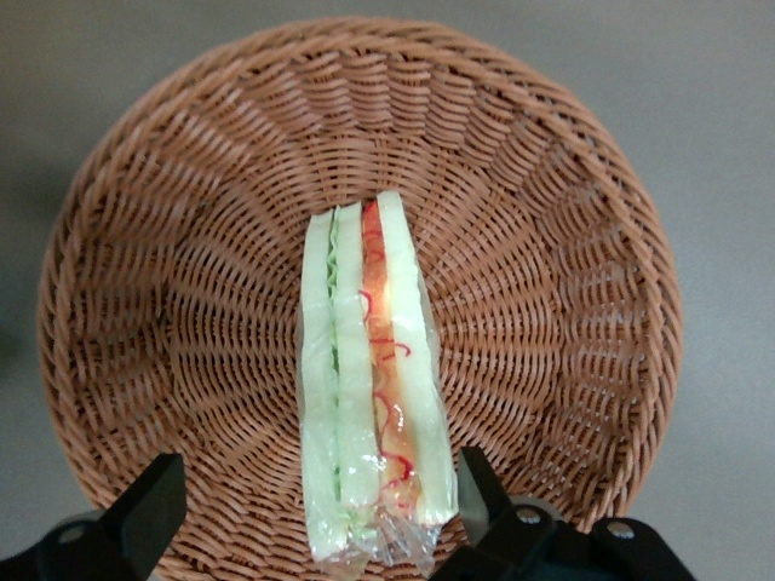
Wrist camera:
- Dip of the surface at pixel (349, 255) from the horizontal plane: 49°
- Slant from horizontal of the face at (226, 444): 12°
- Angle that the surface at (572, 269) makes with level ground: 64°
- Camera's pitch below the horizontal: 84°
